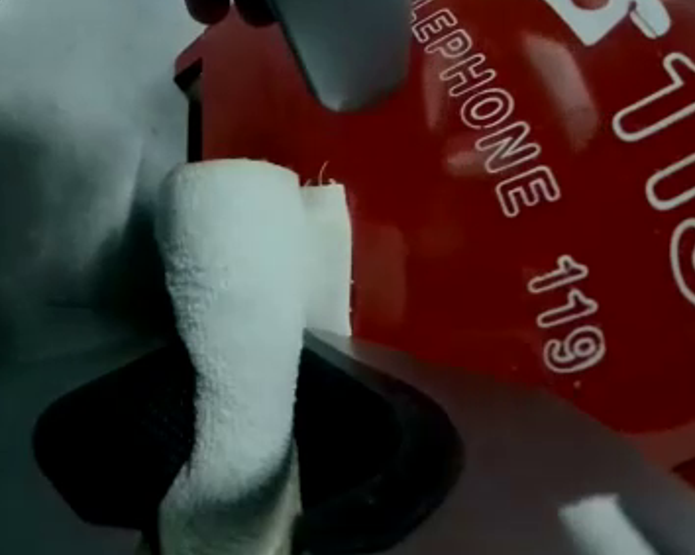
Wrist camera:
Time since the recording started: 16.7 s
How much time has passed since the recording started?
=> 16.7 seconds have passed since the recording started.
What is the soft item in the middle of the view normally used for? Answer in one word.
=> Wiping
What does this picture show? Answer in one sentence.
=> It shows a close-up of a white cloth in front of a red surface printed with white lettering.
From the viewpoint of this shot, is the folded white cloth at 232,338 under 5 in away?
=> Yes.
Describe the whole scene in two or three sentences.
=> A folded or rolled white cloth stands in the middle, in front of a dark, rounded shape. Behind it on the right is a red surface with white outlined lettering that includes the number 119. The left side is a blurry grey-green area, and a grey tip reaches in from the top.
